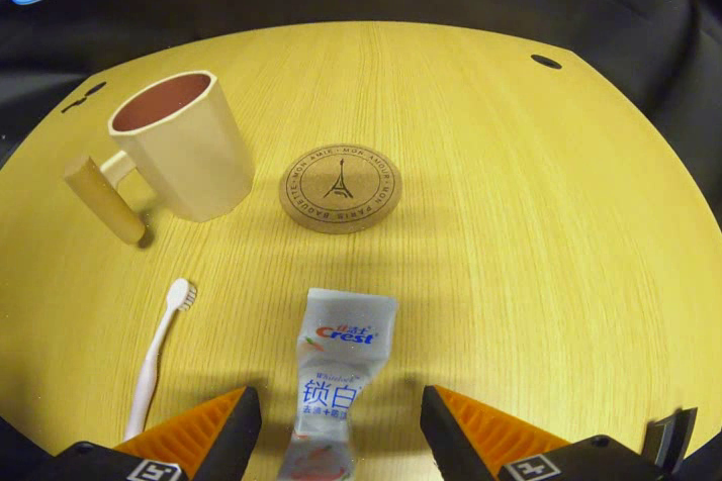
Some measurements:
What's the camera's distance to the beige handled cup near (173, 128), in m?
0.154 m, roughly.
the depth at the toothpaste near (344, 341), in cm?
Estimated at 15.3 cm.
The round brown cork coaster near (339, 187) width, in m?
0.090 m wide.
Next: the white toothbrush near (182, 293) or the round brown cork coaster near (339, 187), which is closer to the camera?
That would be the white toothbrush.
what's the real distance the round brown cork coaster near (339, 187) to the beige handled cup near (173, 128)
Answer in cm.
It's about 12.5 cm.
